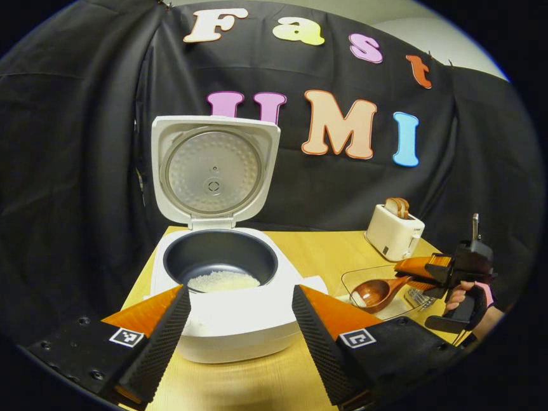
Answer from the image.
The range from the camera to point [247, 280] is 403 millimeters.
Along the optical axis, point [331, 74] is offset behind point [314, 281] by 381 millimeters.
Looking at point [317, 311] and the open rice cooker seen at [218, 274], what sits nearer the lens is point [317, 311].
